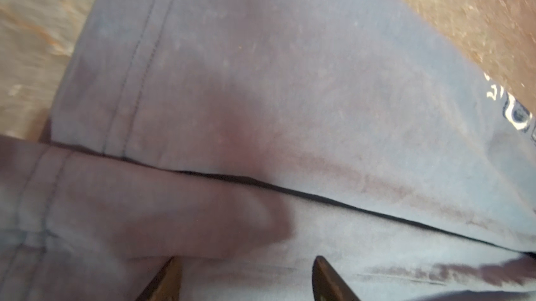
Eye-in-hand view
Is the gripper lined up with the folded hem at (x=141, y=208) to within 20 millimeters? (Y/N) N
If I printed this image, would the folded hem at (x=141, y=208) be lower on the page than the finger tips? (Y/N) N
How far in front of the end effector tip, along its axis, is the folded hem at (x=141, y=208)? 0.8 centimeters
